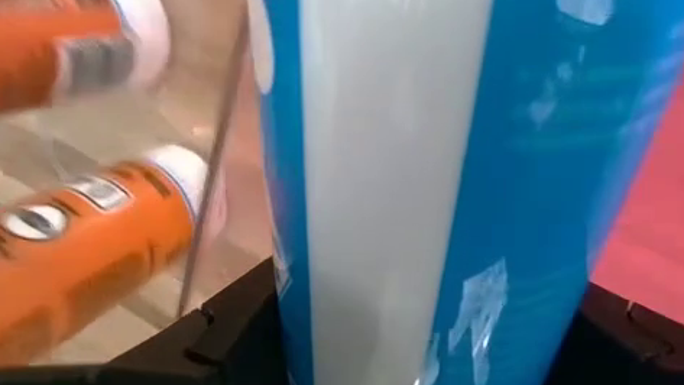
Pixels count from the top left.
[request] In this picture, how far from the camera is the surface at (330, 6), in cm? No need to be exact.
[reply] Roughly 5 cm
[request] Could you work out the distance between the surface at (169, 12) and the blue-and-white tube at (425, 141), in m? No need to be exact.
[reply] Roughly 0.18 m
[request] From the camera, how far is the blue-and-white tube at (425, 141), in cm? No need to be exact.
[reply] Roughly 5 cm
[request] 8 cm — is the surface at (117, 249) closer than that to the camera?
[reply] No
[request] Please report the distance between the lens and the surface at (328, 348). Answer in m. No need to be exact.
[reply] Roughly 0.07 m
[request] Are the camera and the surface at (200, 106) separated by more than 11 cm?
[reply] Yes
